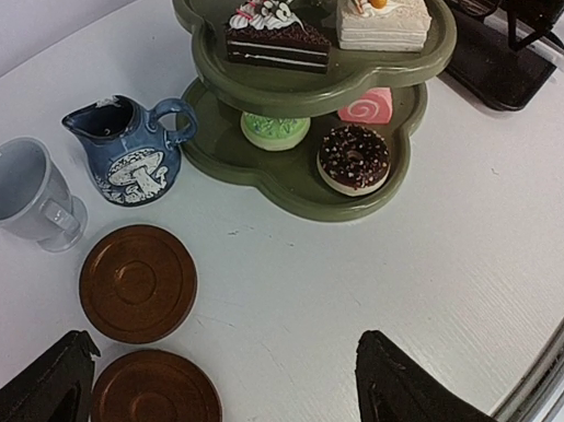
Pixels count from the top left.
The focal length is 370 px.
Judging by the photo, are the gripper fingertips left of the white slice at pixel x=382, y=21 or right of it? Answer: left
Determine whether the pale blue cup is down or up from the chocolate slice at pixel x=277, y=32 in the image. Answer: down
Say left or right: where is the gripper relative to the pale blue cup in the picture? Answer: right
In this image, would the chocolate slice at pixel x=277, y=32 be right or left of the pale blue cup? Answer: right
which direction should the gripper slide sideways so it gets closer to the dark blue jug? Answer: left
